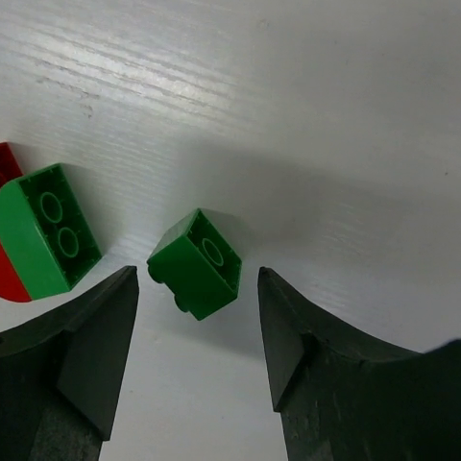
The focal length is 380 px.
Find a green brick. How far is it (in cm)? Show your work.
Position in the image: (39, 225)
Edge pixels: (18, 178), (69, 290)
Size in the image = √((69 − 18)² + (290 − 178)²) = 123 px
True size ≈ 4.7 cm
Depth = focal length × true size / size in the image = 380 × 4.7 / 123 = 14.5 cm
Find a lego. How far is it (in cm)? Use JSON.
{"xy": [193, 259], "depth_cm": 13.6}
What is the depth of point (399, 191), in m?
0.151
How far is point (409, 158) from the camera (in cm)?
14.7
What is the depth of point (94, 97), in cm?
15.4
